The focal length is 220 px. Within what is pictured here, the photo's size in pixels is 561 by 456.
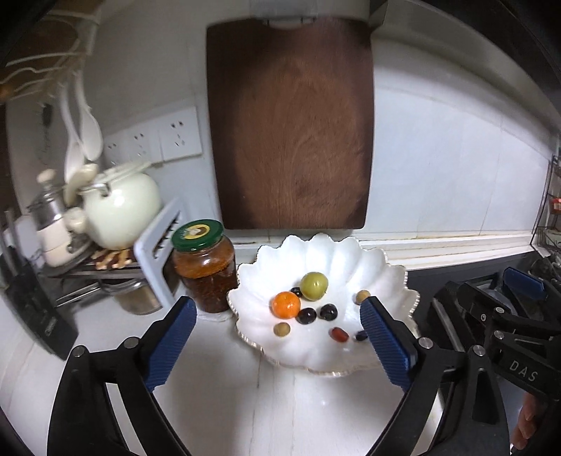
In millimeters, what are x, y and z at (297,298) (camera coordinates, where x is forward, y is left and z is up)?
(325, -30, -94)

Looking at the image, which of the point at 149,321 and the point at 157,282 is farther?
the point at 149,321

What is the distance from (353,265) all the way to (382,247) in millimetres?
95

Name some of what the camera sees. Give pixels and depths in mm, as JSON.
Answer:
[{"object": "white scalloped bowl", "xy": [371, 266], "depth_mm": 374}, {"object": "dark wooden cutting board", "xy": [290, 126], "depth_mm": 302}]

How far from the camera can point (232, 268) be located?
1.082 ft

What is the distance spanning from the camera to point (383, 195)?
15.12 inches

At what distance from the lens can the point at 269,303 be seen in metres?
0.352

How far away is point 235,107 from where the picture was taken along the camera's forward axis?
289mm

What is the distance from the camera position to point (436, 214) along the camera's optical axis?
395 mm

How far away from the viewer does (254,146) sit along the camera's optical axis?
322 millimetres

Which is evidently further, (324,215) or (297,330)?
(324,215)

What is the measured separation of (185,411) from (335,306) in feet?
0.898

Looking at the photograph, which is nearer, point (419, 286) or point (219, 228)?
point (219, 228)

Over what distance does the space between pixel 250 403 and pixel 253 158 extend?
0.362 meters

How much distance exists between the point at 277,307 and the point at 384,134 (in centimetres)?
34.9

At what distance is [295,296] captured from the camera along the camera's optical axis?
0.328 m

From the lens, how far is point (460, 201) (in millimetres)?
371

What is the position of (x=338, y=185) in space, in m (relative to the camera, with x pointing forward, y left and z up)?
(0.346, -0.102, 0.089)
